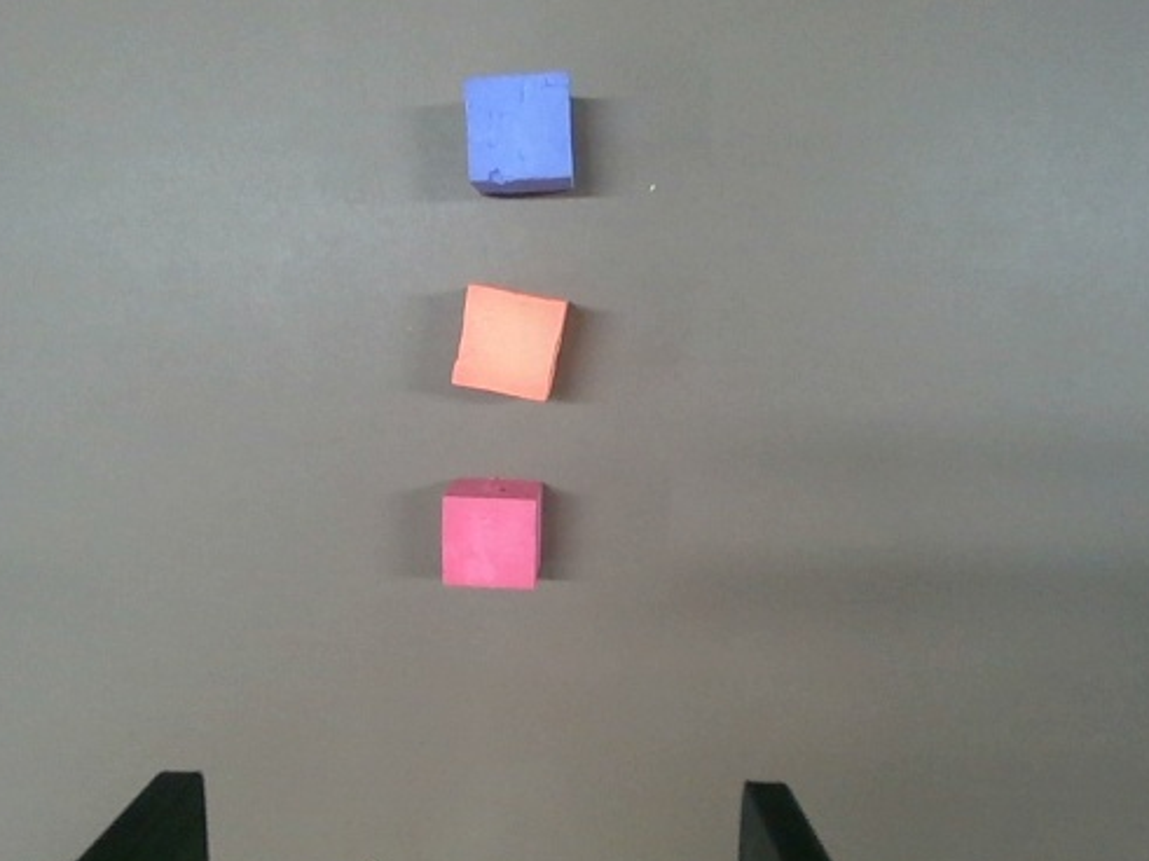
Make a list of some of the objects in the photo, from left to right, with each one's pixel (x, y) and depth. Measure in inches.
1. pink cube: [490, 527], 22.6 in
2. orange cube: [511, 342], 21.7 in
3. blue cube: [520, 136], 20.8 in

